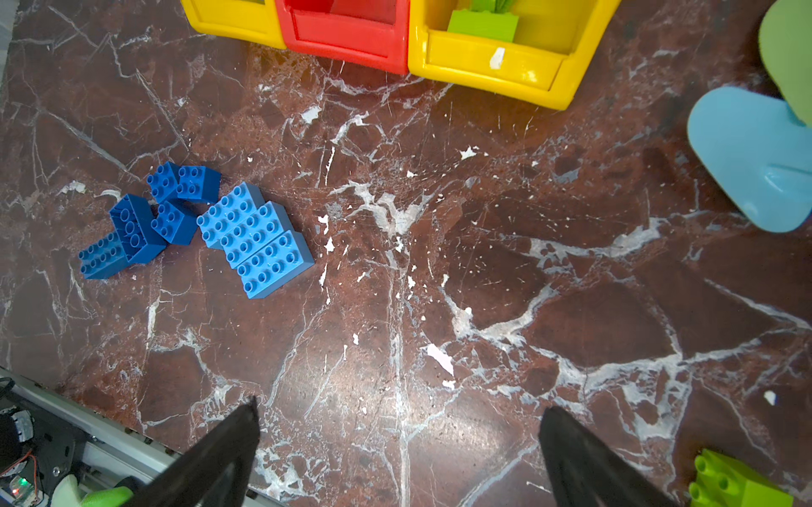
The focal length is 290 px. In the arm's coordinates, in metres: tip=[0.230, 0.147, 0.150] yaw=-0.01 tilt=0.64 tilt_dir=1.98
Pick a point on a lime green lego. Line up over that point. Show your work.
Lime green lego: at (728, 484)
Going straight down, the gripper lands at: (444, 341)
Gap right in the image ≈ 0.158 m
Gap up in the image ≈ -0.061 m
Image right, in the arm's axes = (cos(yaw), sin(yaw)) = (cos(-0.01), sin(-0.01)) = (1.000, -0.010)
Image up, in the arm's axes = (-sin(yaw), cos(yaw)) = (0.010, 1.000)
Move = gap right × image right + gap up × image up = 0.158 × (1.000, -0.010) + (-0.061) × (0.010, 1.000) = (0.157, -0.063) m
Target = tip + move = (0.230, 0.147) + (0.157, -0.063) = (0.387, 0.084) m
Length of the move = √(0.157² + (-0.063)²) = 0.169 m
Lined up before the move (within 0.02 m)? 0.169 ≥ 0.02, so no
